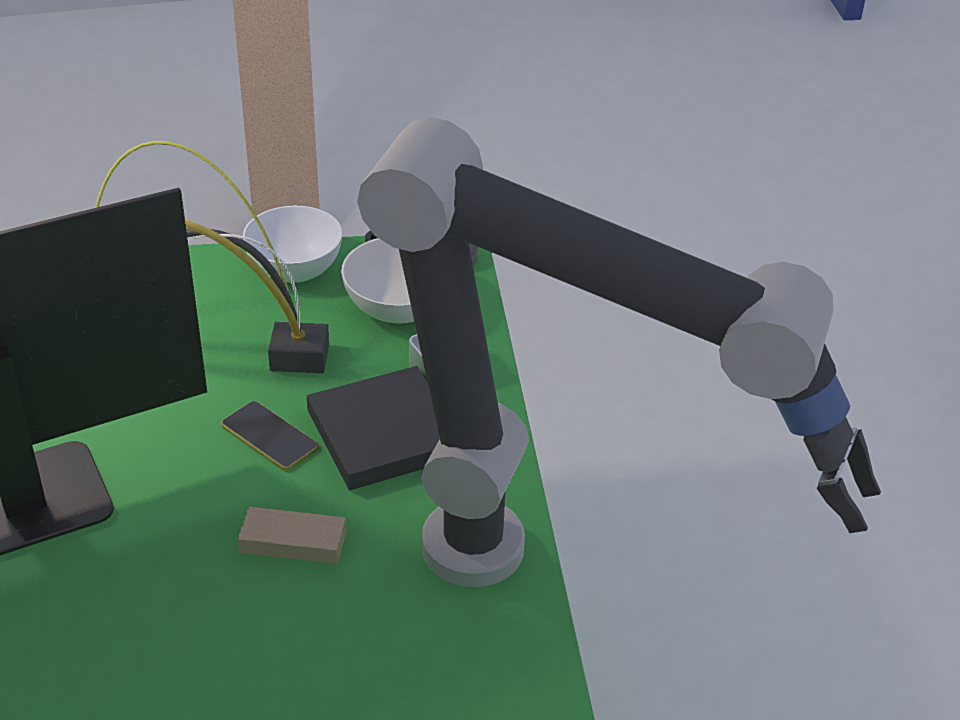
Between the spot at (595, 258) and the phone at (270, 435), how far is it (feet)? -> 2.4
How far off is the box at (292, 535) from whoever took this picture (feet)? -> 6.4
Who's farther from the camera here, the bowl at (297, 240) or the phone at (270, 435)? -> bowl
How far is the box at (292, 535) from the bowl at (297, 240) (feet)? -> 2.2
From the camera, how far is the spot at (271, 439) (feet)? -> 6.9
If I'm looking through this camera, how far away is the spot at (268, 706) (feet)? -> 5.8
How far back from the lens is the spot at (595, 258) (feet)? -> 5.2
